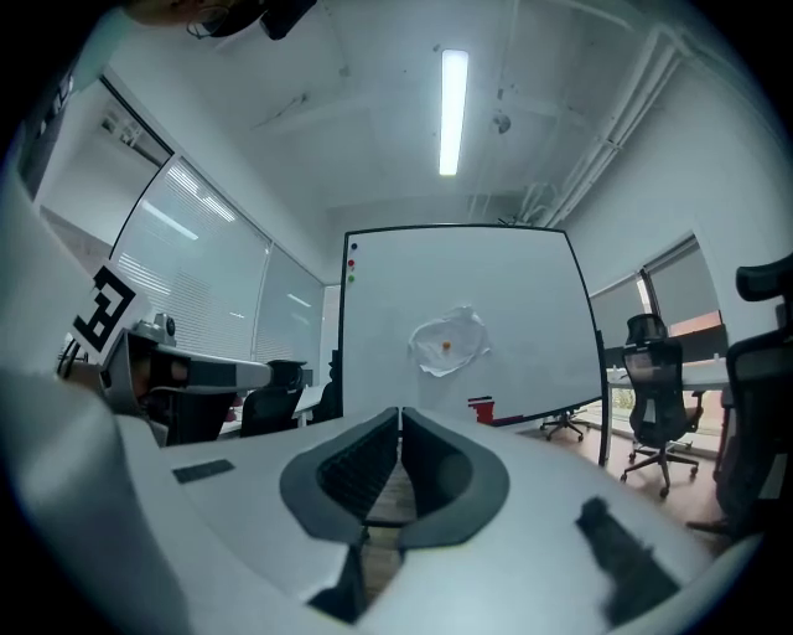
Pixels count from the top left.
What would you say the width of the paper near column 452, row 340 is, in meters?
0.205
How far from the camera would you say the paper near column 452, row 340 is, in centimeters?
70.4
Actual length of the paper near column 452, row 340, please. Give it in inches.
11.9
